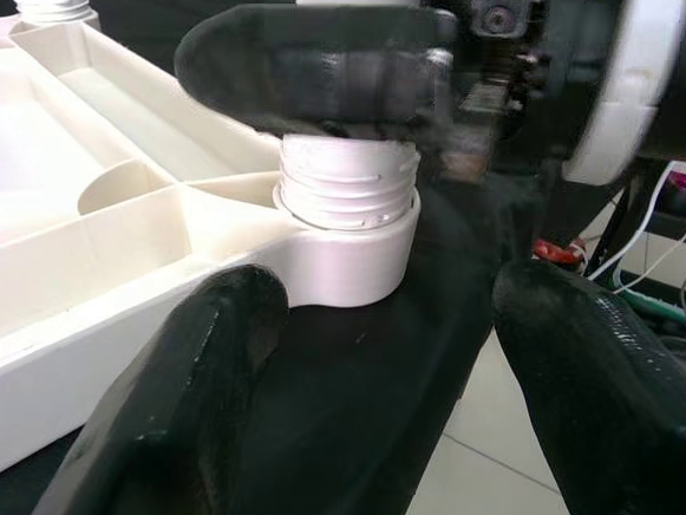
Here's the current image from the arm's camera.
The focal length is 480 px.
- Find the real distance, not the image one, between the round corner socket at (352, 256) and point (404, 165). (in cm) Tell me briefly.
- 3.3 centimeters
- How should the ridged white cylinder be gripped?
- Grip it around its ridged sides and keep it upright, taking care not to knock the white frame.
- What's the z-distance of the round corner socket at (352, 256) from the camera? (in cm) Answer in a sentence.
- Its depth is about 15.1 centimeters.
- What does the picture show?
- Black robotic fingers are around the corner of a white plastic frame with a ridged white cylinder in its corner, above a black surface with a tiled floor below.
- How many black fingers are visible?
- Three black fingers are visible.
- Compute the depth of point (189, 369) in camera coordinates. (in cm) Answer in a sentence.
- It's about 6.2 centimeters away.
